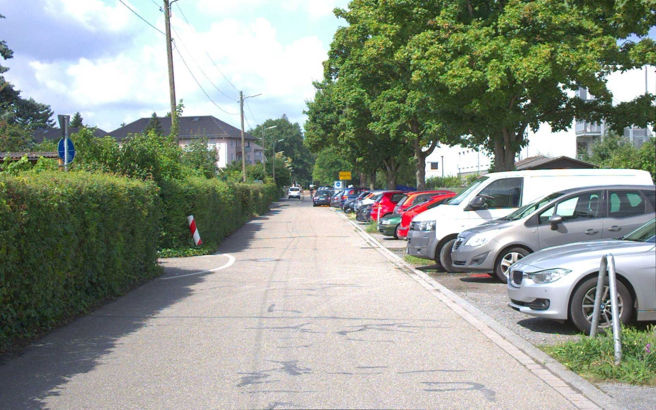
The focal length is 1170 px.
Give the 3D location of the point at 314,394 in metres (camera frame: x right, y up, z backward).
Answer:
(-0.09, -1.46, -8.89)

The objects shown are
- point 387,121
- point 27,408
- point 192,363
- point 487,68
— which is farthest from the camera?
point 387,121

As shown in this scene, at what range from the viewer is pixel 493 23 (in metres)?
23.5

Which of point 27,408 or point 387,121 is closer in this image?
point 27,408

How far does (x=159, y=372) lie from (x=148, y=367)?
281mm

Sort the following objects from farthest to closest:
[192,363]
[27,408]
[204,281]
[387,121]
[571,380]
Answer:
[387,121]
[204,281]
[192,363]
[571,380]
[27,408]

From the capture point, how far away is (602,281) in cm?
1210

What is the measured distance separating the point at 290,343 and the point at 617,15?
4563 mm

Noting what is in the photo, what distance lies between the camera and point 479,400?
8.60 m

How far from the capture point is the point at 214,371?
393 inches

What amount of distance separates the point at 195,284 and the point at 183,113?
53.6 ft

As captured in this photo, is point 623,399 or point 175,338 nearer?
point 623,399

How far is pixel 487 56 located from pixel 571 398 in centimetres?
1418

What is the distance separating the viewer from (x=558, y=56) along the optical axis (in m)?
21.8

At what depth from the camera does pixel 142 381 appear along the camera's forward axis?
9.39 metres

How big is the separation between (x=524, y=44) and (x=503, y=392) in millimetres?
14113

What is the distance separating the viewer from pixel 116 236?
16.2 meters

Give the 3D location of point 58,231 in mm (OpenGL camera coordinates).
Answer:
(-2814, -316, -12327)

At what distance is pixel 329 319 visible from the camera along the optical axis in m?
14.0

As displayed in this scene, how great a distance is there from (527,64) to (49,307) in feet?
40.6

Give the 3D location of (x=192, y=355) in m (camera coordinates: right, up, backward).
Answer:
(-1.25, -1.43, -10.93)

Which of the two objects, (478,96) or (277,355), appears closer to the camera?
(277,355)

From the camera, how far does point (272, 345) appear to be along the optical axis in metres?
11.7
